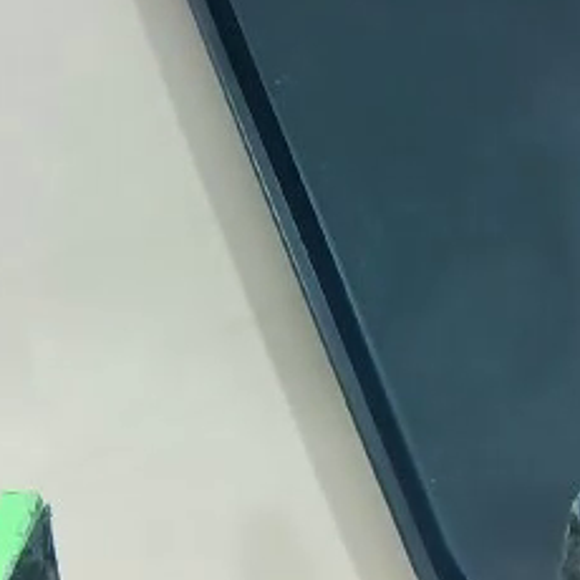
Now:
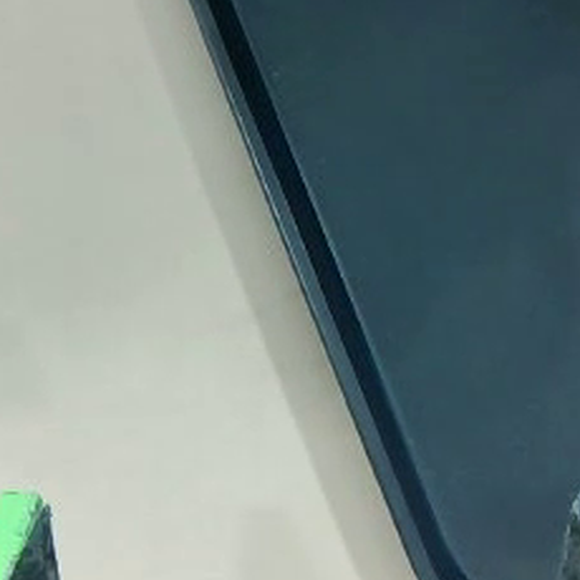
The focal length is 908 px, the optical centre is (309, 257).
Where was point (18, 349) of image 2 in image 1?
[20, 352]
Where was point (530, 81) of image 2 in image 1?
[530, 85]
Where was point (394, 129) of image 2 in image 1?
[394, 133]
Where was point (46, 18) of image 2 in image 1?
[47, 23]
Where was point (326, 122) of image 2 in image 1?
[326, 125]
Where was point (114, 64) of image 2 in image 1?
[115, 68]
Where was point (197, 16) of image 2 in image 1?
[198, 20]
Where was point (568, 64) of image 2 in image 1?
[567, 67]
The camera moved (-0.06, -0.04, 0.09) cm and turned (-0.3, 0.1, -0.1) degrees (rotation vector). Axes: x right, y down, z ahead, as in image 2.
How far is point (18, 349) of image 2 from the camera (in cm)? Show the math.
In image 1: (20, 352)
Lens distortion: too large to triangulate
Estimated depth ≈ 24.0 cm
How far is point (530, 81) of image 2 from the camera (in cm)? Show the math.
In image 1: (530, 85)
Lens distortion: too large to triangulate
Estimated depth ≈ 28.0 cm
